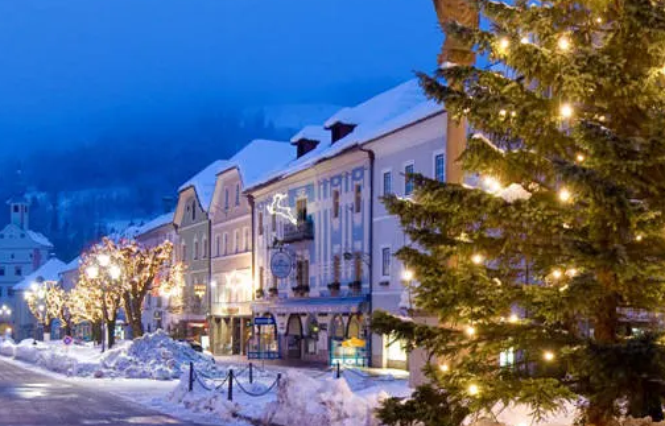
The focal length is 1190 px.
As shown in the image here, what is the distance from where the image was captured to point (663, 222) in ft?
49.9

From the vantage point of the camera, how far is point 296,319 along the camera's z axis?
63.3 meters

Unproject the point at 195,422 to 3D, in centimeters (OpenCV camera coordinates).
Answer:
(-303, 463, 2657)

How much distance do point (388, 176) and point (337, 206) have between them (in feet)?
20.5

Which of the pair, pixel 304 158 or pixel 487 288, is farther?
pixel 304 158

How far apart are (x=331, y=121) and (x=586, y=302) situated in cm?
4654

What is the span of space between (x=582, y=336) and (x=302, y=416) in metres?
7.80

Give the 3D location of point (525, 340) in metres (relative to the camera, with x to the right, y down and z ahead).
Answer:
(2.52, 1.66, 15.90)

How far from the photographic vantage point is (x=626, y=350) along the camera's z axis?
589 inches

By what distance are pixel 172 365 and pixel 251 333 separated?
21.3 m

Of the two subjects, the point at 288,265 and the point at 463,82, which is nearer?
the point at 463,82

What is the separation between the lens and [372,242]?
173 feet

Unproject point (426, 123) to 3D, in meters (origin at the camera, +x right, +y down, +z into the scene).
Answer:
(3.70, -3.54, 46.94)

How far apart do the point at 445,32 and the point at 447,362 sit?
15.1 feet

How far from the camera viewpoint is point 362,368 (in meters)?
48.9

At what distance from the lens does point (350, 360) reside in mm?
48748

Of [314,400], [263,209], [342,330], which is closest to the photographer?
[314,400]

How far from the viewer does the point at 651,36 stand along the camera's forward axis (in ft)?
49.7

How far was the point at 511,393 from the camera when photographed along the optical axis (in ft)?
50.0

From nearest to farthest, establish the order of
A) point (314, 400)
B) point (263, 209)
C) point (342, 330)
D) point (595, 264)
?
point (595, 264) < point (314, 400) < point (342, 330) < point (263, 209)

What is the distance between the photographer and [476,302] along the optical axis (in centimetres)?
1590

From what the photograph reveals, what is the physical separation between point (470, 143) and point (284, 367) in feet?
127

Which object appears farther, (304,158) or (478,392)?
(304,158)
